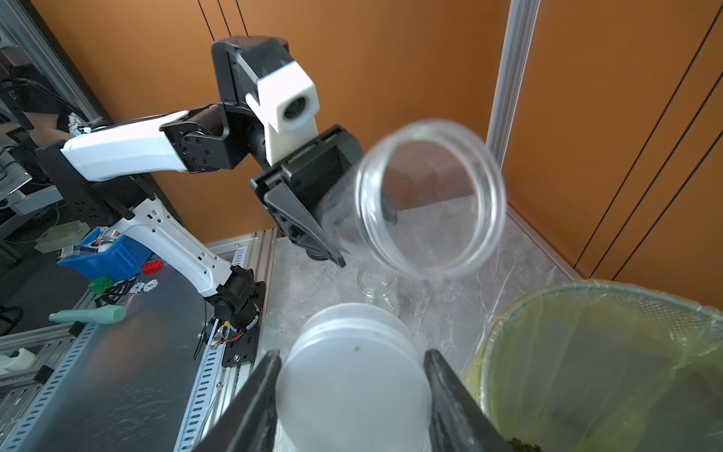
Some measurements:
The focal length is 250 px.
> depth of point (155,67)
a: 56.1 centimeters b: 32.9 centimeters
a
> depth of point (437,118)
a: 71.5 centimeters b: 41.4 centimeters c: 123.4 centimeters d: 213.1 centimeters
a
> depth of point (458,60)
a: 63.4 centimeters b: 16.5 centimeters c: 8.4 centimeters d: 32.3 centimeters
a
> depth of point (362,370)
a: 5.3 centimeters b: 7.9 centimeters
b
> depth of point (293,42)
a: 56.7 centimeters b: 30.1 centimeters
a
> depth of point (107,421)
a: 10.7 centimeters b: 22.8 centimeters c: 48.9 centimeters
c
